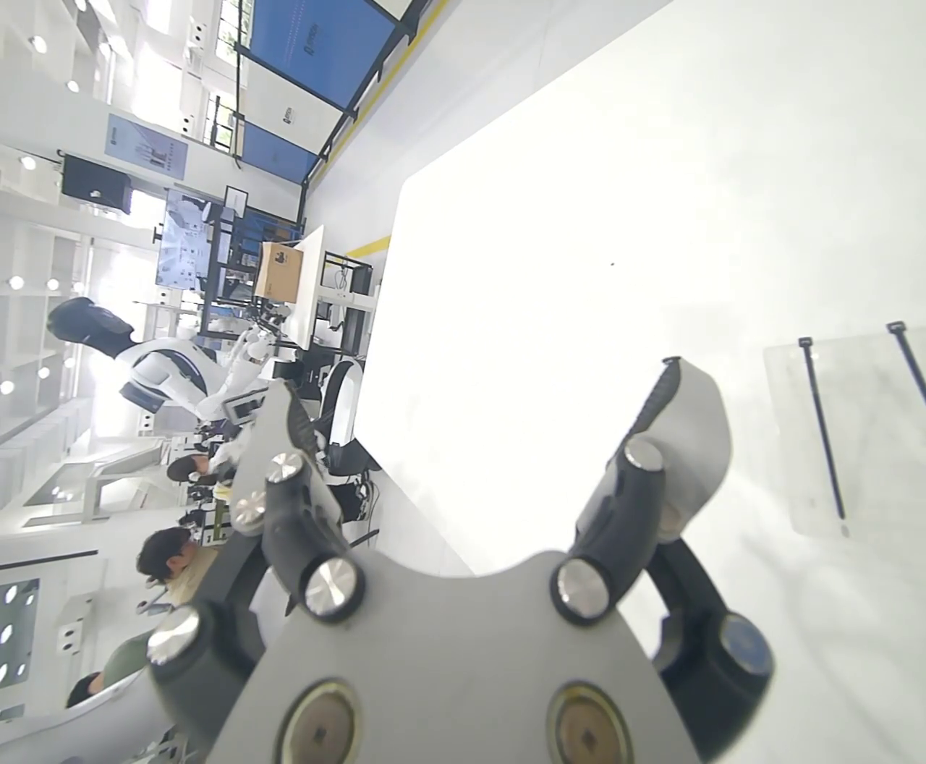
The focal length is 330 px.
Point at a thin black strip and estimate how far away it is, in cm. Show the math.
Position in the image: (805, 343)
Opposite edges: (804, 337), (840, 519)
Size in pixels = √((840 − 804)² + (519 − 337)²) = 186 px
Physical size ≈ 10.0 cm
Depth = focal length × physical size / size in pixels = 330 × 10.0 / 186 = 17.7 cm
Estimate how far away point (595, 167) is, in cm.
32.2
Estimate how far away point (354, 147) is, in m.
3.305
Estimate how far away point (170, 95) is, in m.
3.656
